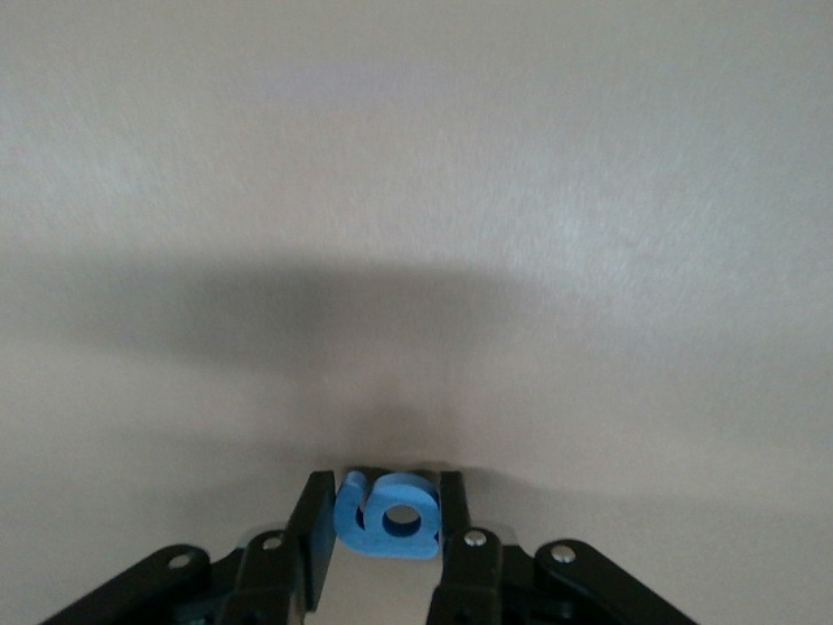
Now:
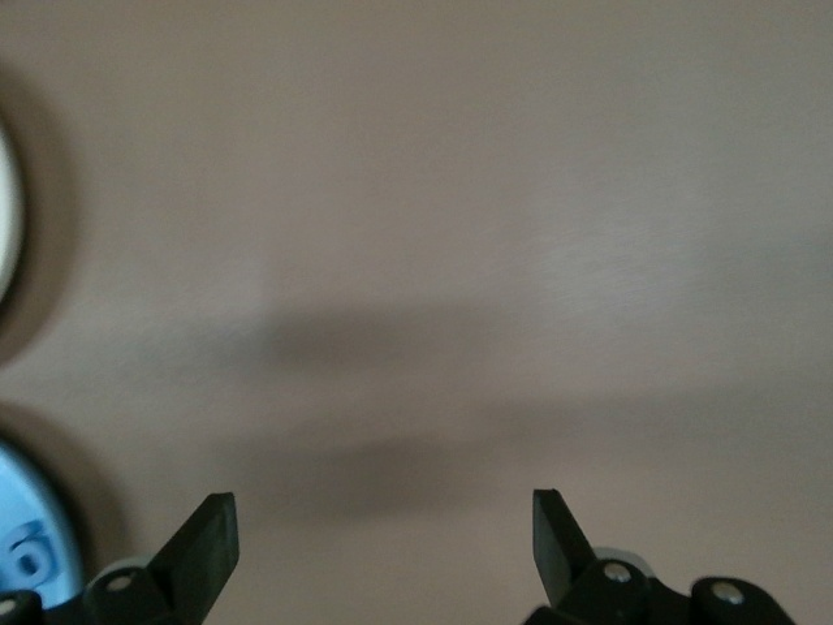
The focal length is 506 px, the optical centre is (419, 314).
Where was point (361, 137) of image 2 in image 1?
out of view
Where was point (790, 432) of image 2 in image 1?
[479, 25]
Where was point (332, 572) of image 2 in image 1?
out of view
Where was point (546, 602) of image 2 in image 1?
on the gripper
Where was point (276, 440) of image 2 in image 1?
out of view
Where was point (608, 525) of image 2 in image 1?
[158, 112]
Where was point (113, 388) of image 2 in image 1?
out of view
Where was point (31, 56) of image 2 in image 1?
out of view
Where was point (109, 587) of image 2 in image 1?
on the gripper
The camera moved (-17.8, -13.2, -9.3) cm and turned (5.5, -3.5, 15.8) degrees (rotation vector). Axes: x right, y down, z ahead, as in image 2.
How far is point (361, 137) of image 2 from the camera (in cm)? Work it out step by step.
In image 1: out of view, so can't triangulate
Estimated depth ≈ 26.2 cm
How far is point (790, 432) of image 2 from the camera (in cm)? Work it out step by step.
In image 1: (479, 25)
Lens distortion: small
Corrected for the turn = (479, 25) rotated by (-5.5, 3.5, -15.8) degrees = (435, 76)
Parallax in y = 76 − 432 = -356 px
Pixels from centre = 76 − 314 = -238 px
Depth = (focal length × move down − pixels from centre × move ahead) ÷ parallax = (506 × (-13.2) − (-238) × (-9.3)) ÷ (-356) = (-6679.2 − 2213.4) ÷ (-356) = -8892.6 ÷ (-356) = 25.0 cm
